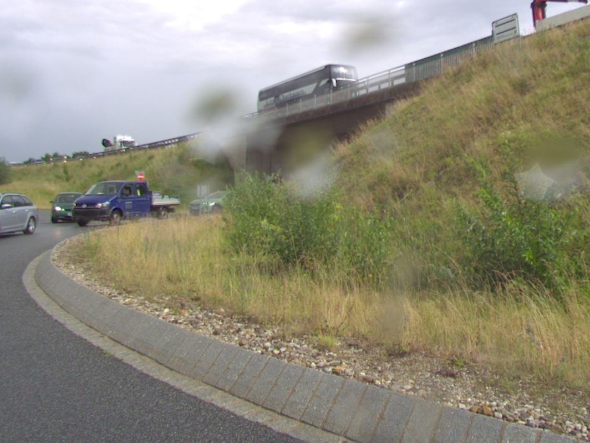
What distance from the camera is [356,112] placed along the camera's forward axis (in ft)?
107

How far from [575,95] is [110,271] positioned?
10031mm

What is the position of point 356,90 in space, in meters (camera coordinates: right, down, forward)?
(3.66, -7.46, 31.89)

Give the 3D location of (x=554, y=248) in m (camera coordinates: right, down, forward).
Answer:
(3.13, 0.33, 6.42)

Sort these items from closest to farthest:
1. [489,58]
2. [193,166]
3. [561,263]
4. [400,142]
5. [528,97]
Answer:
[561,263], [528,97], [400,142], [489,58], [193,166]

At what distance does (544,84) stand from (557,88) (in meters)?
0.83

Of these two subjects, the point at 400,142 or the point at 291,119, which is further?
the point at 291,119

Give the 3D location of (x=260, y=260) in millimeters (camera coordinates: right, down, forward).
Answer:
(-534, 608, 9239)

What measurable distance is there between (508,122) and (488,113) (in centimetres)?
99

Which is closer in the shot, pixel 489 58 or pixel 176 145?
pixel 489 58

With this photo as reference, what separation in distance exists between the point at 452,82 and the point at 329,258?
510 inches

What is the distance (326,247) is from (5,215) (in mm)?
13564

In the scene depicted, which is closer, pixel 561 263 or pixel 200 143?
pixel 561 263

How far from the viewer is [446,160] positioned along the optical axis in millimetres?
12429

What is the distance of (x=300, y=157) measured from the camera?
166 ft

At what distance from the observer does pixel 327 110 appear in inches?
1369

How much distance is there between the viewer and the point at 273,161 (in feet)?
162

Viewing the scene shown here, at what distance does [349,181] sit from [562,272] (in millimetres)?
9408

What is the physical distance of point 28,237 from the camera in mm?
19209

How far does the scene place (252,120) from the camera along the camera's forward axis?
153 ft

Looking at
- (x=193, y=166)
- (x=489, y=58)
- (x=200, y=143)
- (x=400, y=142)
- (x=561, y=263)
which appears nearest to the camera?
(x=561, y=263)

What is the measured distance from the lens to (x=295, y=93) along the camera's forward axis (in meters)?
44.3

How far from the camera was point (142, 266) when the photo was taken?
943cm
